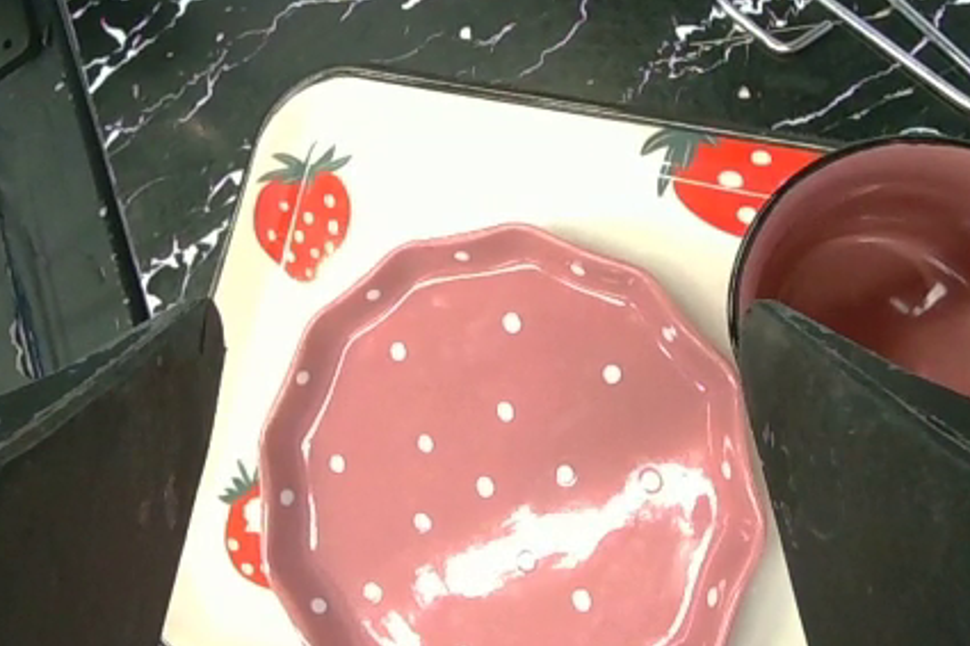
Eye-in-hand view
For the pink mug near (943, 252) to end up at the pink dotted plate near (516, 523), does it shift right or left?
left
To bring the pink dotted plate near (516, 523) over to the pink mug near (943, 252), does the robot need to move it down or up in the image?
up
